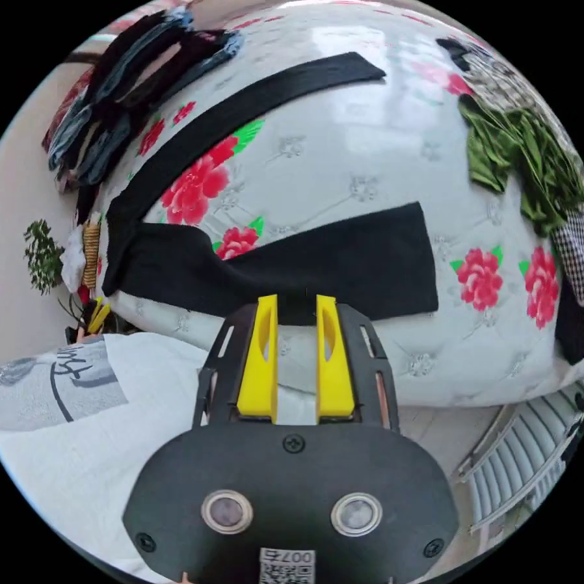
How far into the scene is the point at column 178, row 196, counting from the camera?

About 32.9 centimetres.

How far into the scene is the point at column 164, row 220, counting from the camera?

About 35.1 centimetres.

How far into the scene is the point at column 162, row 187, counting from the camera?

About 34.6 centimetres.

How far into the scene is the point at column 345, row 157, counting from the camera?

About 21.8 centimetres.

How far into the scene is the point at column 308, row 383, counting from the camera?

About 27.2 centimetres.

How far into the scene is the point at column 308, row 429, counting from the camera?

About 4.5 centimetres.

